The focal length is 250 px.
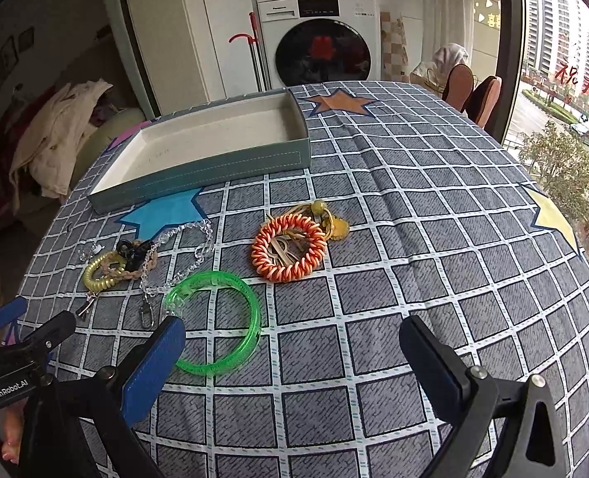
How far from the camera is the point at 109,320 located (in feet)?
0.549

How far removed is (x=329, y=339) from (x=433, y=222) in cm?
13.8

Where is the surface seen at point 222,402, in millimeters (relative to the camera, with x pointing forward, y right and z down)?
(126, -43, 99)

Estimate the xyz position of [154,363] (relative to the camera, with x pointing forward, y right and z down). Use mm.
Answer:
(72, -50, 44)

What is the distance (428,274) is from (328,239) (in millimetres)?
83

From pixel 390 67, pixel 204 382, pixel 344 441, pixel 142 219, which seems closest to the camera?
pixel 344 441

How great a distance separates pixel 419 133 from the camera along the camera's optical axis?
0.310 m

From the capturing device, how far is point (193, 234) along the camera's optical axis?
0.222 meters

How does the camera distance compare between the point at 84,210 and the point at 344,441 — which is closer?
the point at 344,441

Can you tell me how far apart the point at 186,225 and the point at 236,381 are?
0.148 metres

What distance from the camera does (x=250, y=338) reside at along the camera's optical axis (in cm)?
14.1

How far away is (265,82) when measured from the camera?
3.514ft

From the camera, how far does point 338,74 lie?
1124mm

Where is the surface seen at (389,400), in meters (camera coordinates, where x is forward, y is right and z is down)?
(0.117, 0.055, 0.092)

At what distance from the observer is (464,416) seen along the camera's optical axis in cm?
4.3

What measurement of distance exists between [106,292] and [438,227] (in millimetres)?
310

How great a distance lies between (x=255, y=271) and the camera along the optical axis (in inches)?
7.33

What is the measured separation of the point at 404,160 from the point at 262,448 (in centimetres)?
30.0

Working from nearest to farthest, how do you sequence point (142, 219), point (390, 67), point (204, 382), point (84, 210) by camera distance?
point (204, 382) → point (142, 219) → point (84, 210) → point (390, 67)

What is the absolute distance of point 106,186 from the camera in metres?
0.290

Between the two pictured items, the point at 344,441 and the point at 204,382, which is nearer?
the point at 344,441

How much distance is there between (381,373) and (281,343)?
0.211 ft

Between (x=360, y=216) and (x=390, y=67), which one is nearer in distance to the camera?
(x=360, y=216)
